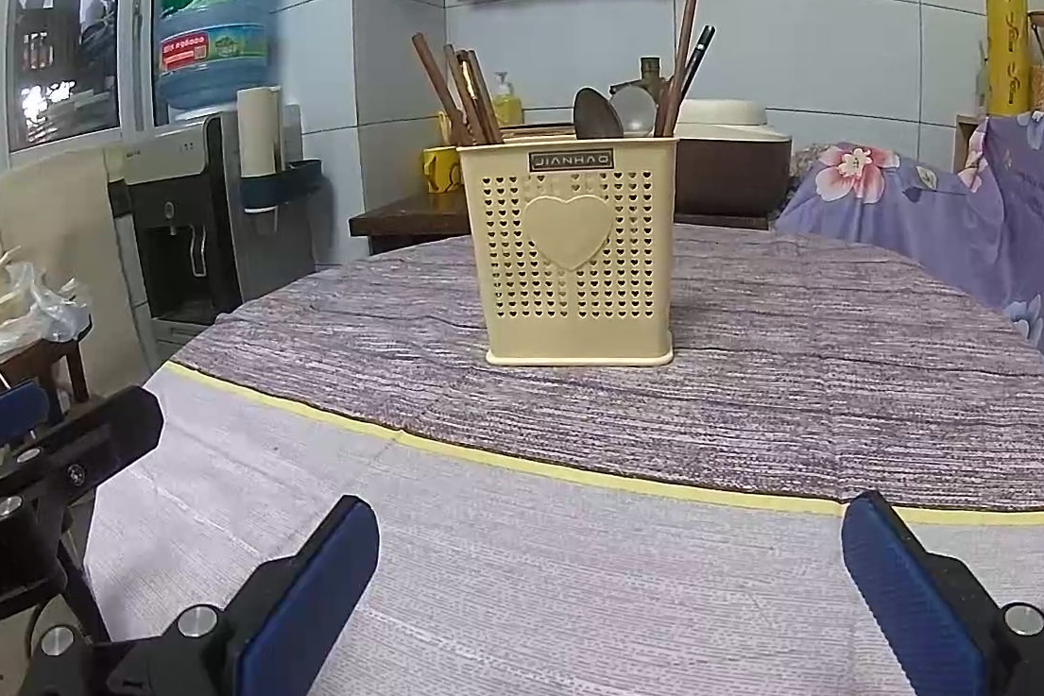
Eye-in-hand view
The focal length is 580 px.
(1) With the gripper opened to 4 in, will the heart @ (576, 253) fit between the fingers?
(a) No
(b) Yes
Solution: b
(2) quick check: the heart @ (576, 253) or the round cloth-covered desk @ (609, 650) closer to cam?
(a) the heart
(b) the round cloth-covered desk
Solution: b
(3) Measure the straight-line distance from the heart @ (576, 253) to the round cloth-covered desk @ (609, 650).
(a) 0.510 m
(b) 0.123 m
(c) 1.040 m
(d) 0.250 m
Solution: d
